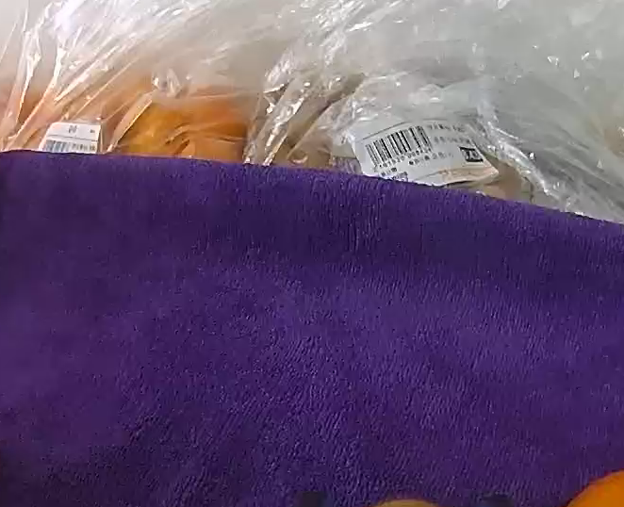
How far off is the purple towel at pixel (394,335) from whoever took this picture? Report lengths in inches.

Roughly 7.0 in.

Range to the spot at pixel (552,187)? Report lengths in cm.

Estimated at 19.1 cm.

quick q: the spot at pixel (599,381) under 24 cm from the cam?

Yes

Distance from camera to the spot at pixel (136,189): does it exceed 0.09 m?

Yes

